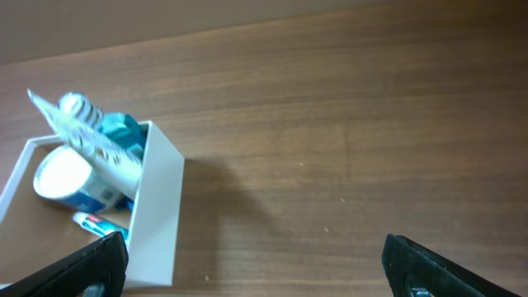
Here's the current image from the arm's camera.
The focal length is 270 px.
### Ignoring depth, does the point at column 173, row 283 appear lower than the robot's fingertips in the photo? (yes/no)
Yes.

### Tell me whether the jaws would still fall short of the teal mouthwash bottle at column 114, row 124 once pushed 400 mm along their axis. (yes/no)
No.

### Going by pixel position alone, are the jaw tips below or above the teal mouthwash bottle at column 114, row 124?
Below.

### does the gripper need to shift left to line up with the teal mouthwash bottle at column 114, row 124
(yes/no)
Yes.

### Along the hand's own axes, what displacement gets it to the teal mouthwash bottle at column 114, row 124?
Left by 171 mm, then down by 32 mm, then forward by 218 mm.

